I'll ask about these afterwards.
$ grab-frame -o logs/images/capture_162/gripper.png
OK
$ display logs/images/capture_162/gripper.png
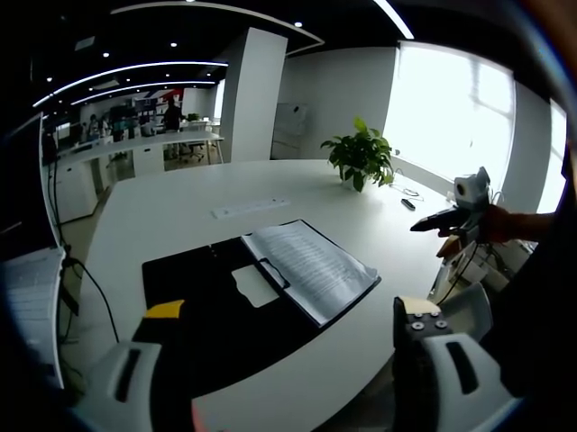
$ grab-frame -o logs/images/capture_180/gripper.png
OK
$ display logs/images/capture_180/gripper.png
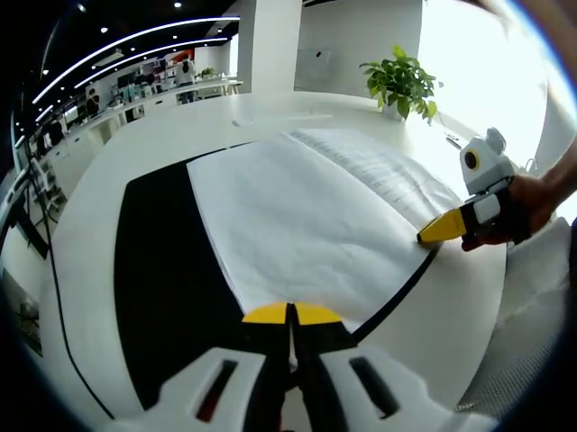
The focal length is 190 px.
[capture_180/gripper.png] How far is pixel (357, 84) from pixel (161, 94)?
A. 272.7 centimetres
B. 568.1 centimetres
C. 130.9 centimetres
A
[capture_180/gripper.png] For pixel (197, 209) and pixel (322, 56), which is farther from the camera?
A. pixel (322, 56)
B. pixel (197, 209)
A
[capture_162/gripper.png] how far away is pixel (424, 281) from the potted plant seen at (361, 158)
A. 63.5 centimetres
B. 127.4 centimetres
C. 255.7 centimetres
A
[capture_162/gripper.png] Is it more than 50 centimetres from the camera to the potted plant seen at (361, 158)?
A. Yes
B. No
A
